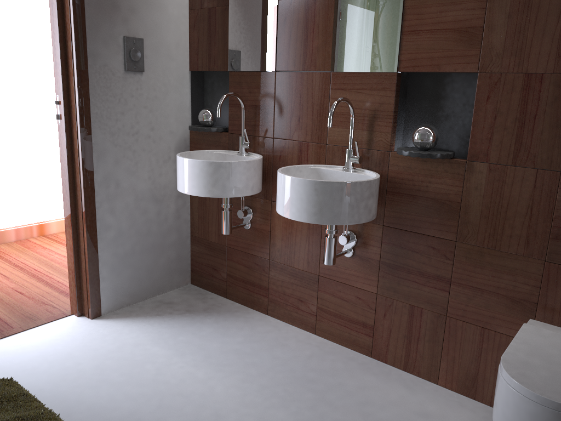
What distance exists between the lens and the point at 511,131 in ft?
5.61

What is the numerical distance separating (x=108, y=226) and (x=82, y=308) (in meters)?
0.46

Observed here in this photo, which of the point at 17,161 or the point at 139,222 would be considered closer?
the point at 139,222

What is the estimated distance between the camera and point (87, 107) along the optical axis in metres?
2.29

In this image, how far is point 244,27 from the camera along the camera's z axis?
7.88 ft

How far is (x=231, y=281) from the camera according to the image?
9.08 ft

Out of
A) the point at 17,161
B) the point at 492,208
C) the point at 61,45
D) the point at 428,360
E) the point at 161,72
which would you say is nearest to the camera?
the point at 492,208

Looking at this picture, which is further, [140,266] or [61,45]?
[140,266]

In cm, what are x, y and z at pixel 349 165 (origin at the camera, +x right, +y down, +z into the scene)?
(29, -19, 208)

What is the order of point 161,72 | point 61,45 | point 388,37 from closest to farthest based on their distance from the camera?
1. point 388,37
2. point 61,45
3. point 161,72

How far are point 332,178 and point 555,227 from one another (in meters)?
0.87

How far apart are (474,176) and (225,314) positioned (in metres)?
1.47

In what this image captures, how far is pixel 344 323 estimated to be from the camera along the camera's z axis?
2.31 meters

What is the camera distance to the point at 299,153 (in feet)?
7.59

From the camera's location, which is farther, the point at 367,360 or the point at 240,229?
the point at 240,229

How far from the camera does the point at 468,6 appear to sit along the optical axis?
174cm

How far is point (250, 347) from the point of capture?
7.53 feet

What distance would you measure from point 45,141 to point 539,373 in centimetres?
361

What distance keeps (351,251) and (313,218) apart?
0.46m

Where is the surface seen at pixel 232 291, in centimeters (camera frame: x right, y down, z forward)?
(-27, 46, 278)

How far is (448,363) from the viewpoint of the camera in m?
2.01

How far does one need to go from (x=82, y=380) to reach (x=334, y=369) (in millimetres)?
1059

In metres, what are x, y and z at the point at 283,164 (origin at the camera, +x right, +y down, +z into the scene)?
(0.01, -0.23, 2.39)
